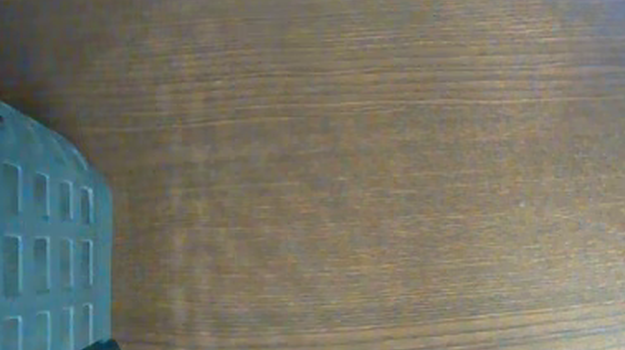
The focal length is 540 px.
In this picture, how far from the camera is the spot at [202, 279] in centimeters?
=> 37.0 cm
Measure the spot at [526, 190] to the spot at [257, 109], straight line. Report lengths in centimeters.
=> 19.2 cm
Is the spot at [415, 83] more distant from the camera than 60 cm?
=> no
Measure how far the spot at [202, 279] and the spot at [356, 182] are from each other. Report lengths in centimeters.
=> 12.1 cm
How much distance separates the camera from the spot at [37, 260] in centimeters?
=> 27.8 cm
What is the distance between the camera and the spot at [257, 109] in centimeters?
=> 38.4 cm
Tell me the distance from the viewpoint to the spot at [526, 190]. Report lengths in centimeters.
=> 33.9 cm
